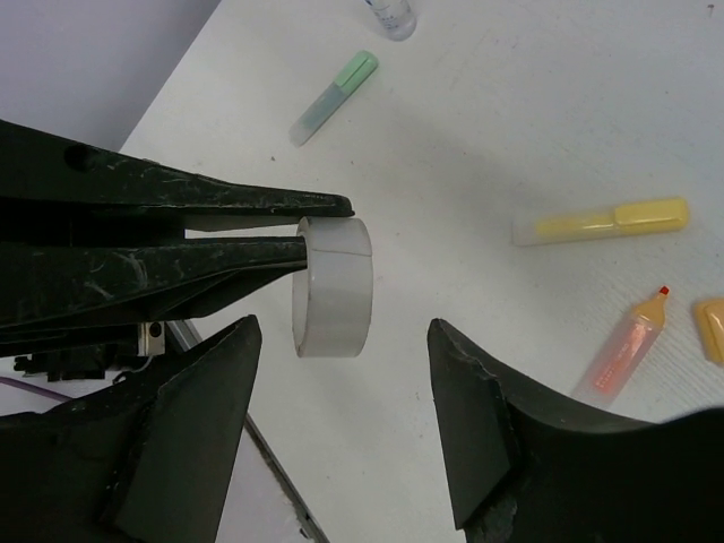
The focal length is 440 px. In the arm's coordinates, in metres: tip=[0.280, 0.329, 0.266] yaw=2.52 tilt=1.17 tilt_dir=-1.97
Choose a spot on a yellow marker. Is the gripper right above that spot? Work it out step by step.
Yellow marker: at (703, 310)
Spot straight below the gripper: (343, 327)
Gap right in the picture: about 0.142 m
Gap up in the picture: about 0.029 m
Picture right, in the arm's axes = (cos(yaw), sin(yaw)) = (cos(2.52), sin(2.52)) = (-0.813, 0.582)
Picture up, in the arm's axes = (-sin(yaw), cos(yaw)) = (-0.582, -0.813)
Move = gap right * picture right + gap up * picture up = 0.142 * (-0.813, 0.582) + 0.029 * (-0.582, -0.813) = (-0.132, 0.059) m
New position = tip + move = (0.280, 0.329) + (-0.132, 0.059) = (0.148, 0.388) m
Length of the move = sqrt((-0.132)^2 + 0.059^2) = 0.145 m
Lined up (within 0.02 m)? 0.145 >= 0.02, so no
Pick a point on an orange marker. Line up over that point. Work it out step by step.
Orange marker: at (637, 333)
Spot straight below the gripper: (343, 327)
Gap right in the picture: about 0.103 m
Gap up in the picture: about 0.016 m
Picture right, in the arm's axes = (cos(yaw), sin(yaw)) = (cos(2.52), sin(2.52)) = (-0.813, 0.582)
Picture up, in the arm's axes = (-sin(yaw), cos(yaw)) = (-0.582, -0.813)
Move = gap right * picture right + gap up * picture up = 0.103 * (-0.813, 0.582) + 0.016 * (-0.582, -0.813) = (-0.093, 0.047) m
New position = tip + move = (0.280, 0.329) + (-0.093, 0.047) = (0.187, 0.376) m
Length of the move = sqrt((-0.093)^2 + 0.047^2) = 0.104 m
Lined up before the move (within 0.02 m)? 0.104 >= 0.02, so no
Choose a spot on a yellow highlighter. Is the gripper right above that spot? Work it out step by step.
Yellow highlighter: at (652, 215)
Spot straight below the gripper: (343, 327)
Gap right in the picture: about 0.121 m
Gap up in the picture: about 0.098 m
Picture right, in the arm's axes = (cos(yaw), sin(yaw)) = (cos(2.52), sin(2.52)) = (-0.813, 0.582)
Picture up, in the arm's axes = (-sin(yaw), cos(yaw)) = (-0.582, -0.813)
Move = gap right * picture right + gap up * picture up = 0.121 * (-0.813, 0.582) + 0.098 * (-0.582, -0.813) = (-0.155, -0.009) m
New position = tip + move = (0.280, 0.329) + (-0.155, -0.009) = (0.125, 0.320) m
Length of the move = sqrt((-0.155)^2 + (-0.009)^2) = 0.155 m
Lined up (within 0.02 m)? 0.155 >= 0.02, so no
